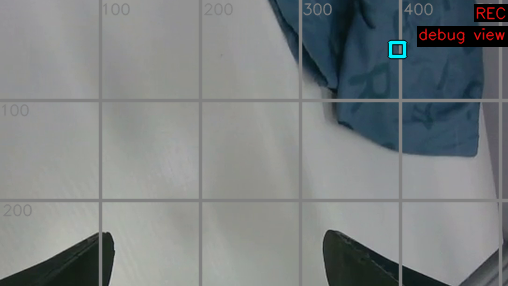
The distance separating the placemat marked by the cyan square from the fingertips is 0.406m.
